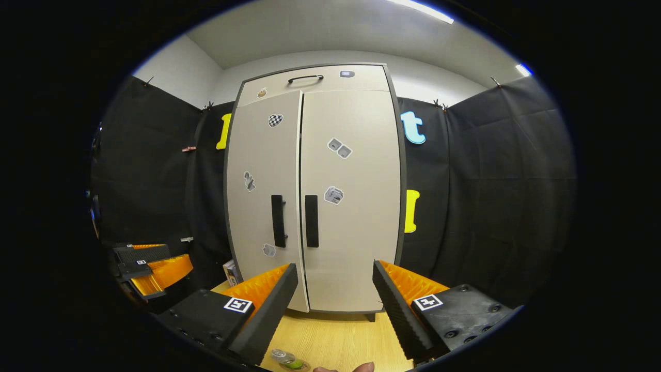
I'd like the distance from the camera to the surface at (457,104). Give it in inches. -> 33.9 inches
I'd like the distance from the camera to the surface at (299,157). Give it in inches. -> 15.3 inches
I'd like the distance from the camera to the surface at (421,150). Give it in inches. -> 40.7 inches
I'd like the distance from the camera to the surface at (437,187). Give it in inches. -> 40.5 inches
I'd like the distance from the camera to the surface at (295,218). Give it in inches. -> 14.8 inches
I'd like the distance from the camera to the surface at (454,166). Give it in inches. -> 38.5 inches
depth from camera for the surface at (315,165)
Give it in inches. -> 15.2 inches
